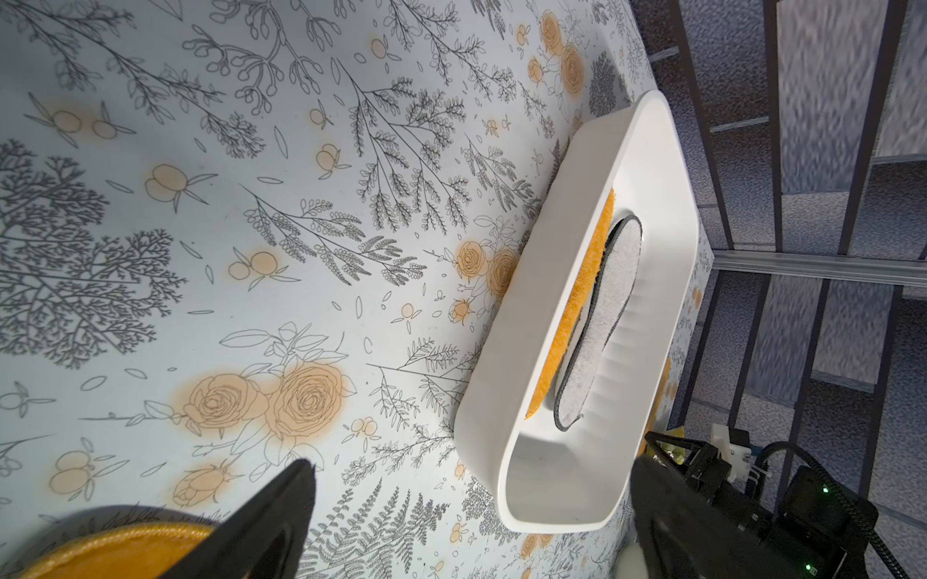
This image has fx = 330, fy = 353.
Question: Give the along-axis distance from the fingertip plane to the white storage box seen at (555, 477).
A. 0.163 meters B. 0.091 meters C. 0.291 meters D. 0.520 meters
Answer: A.

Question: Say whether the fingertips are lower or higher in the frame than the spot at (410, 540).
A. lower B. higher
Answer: B.

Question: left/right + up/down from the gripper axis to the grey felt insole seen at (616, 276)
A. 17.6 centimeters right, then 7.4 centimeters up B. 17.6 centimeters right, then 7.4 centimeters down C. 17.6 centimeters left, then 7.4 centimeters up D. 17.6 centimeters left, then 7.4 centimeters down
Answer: B.

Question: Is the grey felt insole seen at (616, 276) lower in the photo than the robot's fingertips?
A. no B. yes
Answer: A.

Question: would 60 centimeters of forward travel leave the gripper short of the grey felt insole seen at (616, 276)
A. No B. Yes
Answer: A.

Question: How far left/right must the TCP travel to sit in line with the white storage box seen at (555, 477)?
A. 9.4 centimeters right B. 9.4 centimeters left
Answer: A.

